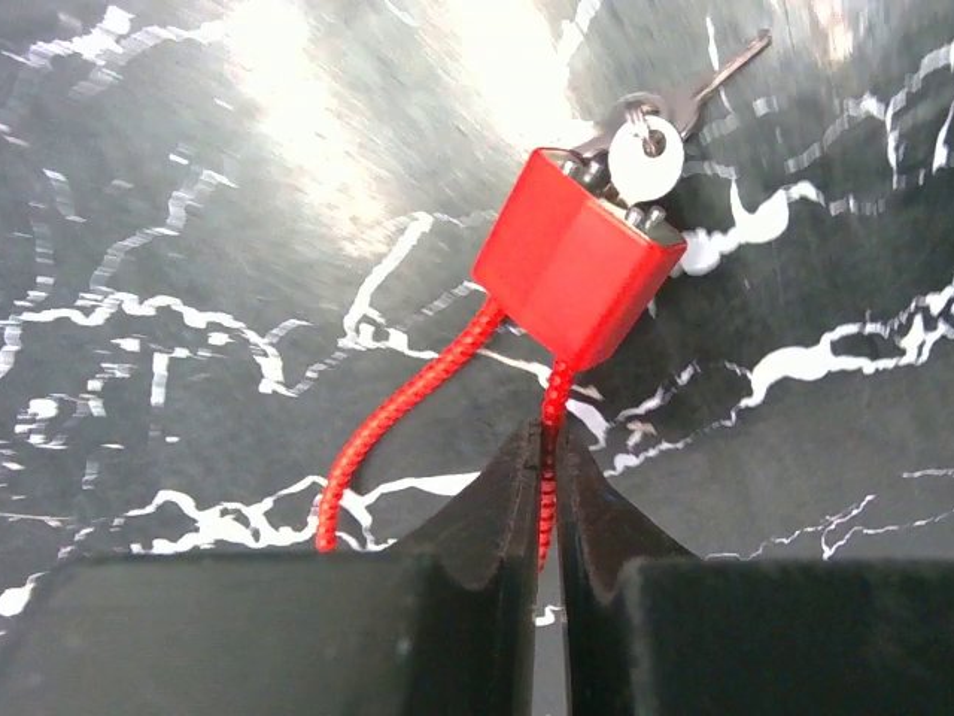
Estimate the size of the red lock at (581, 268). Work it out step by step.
Physical size ~ 3.4 cm
Edges: (502, 210), (639, 310)
Size in the image = sqrt((639 - 502)**2 + (310 - 210)**2) = 170 px
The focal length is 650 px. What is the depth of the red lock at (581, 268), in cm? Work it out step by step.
Depth = focal length * physical size / size in the image = 650 * 3.4 / 170 = 13.0 cm
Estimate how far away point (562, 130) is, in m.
0.14
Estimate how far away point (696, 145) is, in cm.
13.3
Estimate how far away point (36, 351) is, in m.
0.18
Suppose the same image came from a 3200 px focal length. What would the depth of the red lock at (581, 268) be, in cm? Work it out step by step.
Depth = focal length * physical size / size in the image = 3200 * 3.4 / 170 = 64.0 cm
